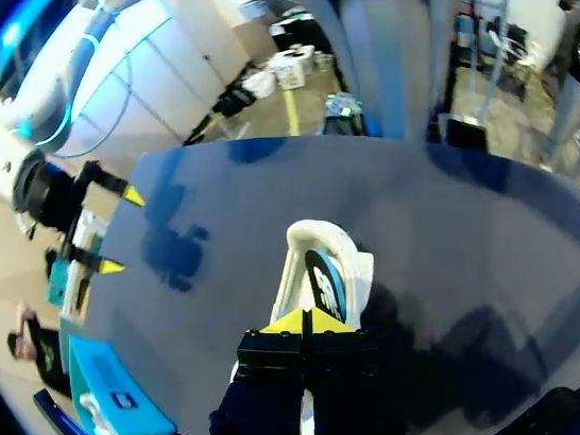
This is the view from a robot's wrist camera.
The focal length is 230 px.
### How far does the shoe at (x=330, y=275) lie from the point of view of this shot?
163 mm.

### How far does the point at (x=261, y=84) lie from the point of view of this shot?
1968 mm.

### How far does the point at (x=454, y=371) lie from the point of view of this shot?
165 mm.

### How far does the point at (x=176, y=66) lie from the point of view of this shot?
1606 mm.

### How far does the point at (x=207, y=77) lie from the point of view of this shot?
1958 mm.

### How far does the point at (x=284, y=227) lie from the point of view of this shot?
346 mm.

